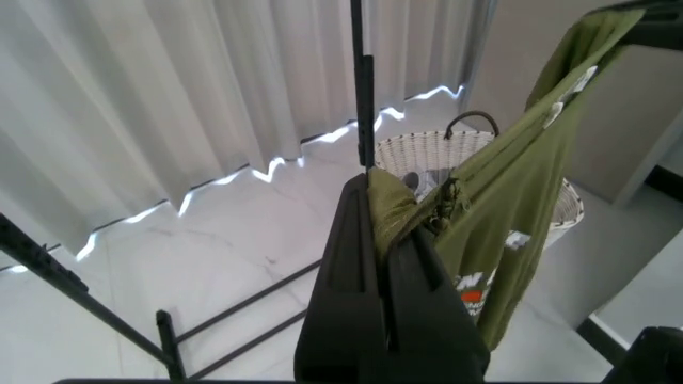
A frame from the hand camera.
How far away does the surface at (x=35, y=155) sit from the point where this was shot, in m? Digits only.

1.163

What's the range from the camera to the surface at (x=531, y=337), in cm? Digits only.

101.6

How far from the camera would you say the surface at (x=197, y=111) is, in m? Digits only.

1.350

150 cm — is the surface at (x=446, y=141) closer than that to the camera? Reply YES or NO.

YES

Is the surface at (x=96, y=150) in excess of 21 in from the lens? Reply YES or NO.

YES

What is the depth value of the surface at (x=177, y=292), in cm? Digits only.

121.2

